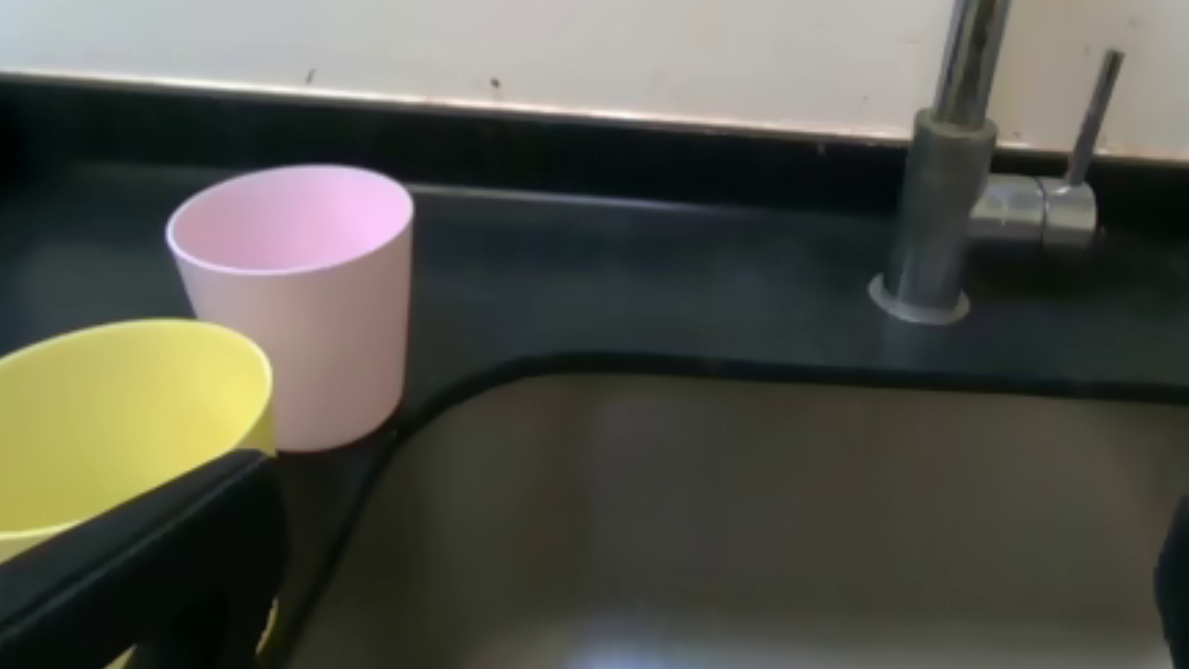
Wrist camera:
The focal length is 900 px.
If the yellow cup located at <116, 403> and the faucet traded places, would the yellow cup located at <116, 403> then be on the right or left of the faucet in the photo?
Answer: Right
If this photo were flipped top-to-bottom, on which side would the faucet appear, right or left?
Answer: Right
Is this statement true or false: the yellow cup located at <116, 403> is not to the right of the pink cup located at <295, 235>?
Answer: True
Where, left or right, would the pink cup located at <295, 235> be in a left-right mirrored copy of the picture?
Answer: Right
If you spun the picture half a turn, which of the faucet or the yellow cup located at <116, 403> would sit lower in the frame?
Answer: The faucet
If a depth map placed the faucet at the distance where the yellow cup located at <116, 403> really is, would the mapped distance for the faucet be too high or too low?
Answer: Too low
